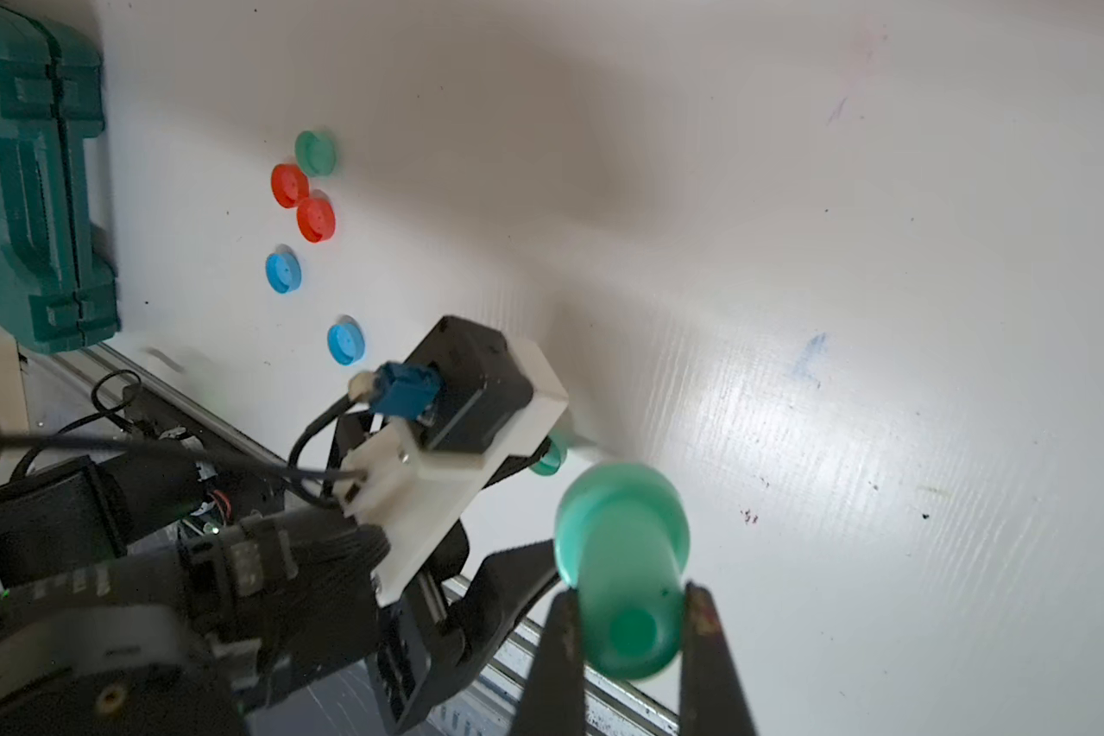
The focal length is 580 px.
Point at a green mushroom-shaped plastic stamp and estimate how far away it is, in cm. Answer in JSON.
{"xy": [637, 625], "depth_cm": 9.5}
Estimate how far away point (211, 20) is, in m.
0.37
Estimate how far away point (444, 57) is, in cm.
30.0
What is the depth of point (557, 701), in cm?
7.2
